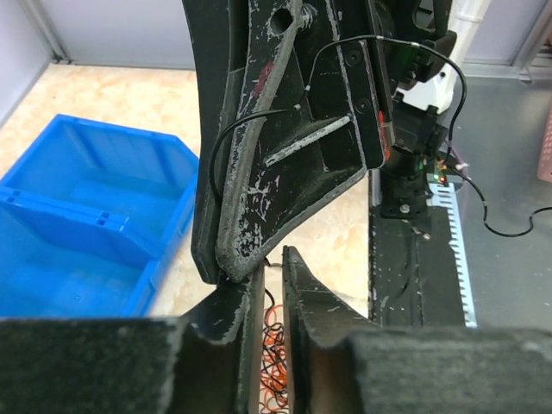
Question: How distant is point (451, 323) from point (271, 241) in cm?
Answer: approx. 44.4 cm

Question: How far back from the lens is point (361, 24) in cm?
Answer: approx. 14.4 cm

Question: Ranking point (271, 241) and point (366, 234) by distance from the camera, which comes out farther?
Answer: point (366, 234)

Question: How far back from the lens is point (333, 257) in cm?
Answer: approx. 53.9 cm

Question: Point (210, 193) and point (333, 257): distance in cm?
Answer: approx. 44.8 cm

